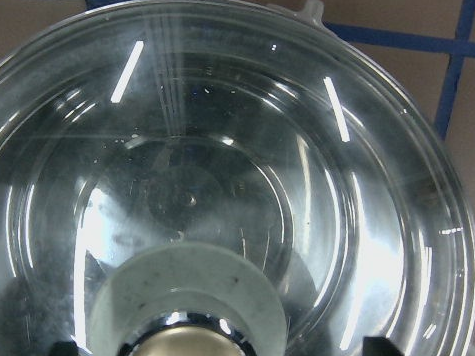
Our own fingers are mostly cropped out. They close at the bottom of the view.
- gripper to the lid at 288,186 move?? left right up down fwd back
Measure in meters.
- right by 0.050m; up by 0.042m; forward by 0.118m
